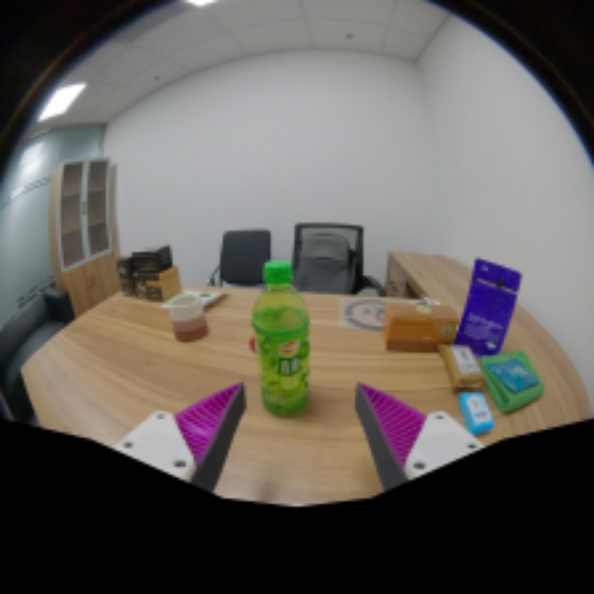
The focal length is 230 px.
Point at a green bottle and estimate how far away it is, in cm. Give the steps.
Pixel: (279, 316)
Endpoints: (255, 338), (306, 338)
Size in pixels = 306 - 255 = 51 px
Physical size ≈ 5.4 cm
Distance from the camera = focal length · physical size / size in pixels = 230 · 5.4 / 51 = 24.4 cm
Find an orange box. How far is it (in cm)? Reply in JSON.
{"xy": [409, 327], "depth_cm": 39.6}
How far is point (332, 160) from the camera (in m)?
1.424
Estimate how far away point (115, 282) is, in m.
2.086
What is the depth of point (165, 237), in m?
1.864
